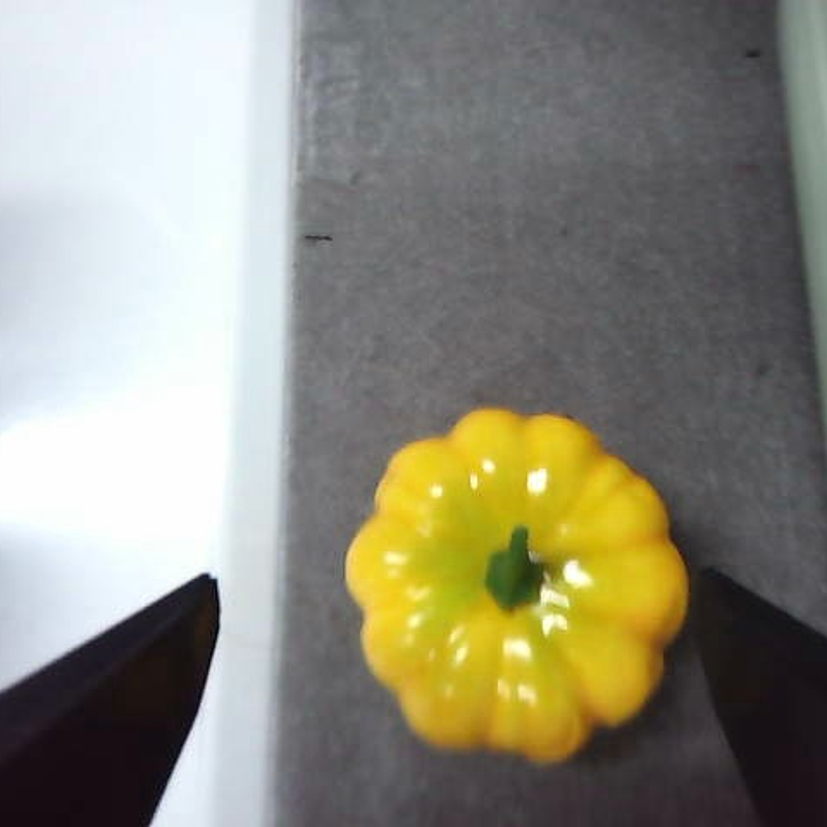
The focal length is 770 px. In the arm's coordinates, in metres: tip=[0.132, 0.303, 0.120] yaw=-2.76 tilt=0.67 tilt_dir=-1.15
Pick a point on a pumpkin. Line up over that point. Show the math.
Pumpkin: pixel (516, 578)
Spot straight below the gripper: (466, 611)
Error right in the picture ≈ 0.010 m
Error up in the picture ≈ 0.007 m
Picture right, in the arm's axes = (cos(yaw), sin(yaw)) = (cos(-2.76), sin(-2.76)) = (-0.928, -0.372)
Picture up, in the arm's axes = (-sin(yaw), cos(yaw)) = (0.372, -0.928)
Move = error right * picture right + error up * picture up = 0.010 * (-0.928, -0.372) + 0.007 * (0.372, -0.928) = (-0.007, -0.010) m
New position = tip + move = (0.132, 0.303) + (-0.007, -0.010) = (0.125, 0.293) m
Distance to move = sqrt((-0.007)^2 + (-0.010)^2) = 0.012 m
Already lined up (within 0.02 m)? 0.012 < 0.02, so yes
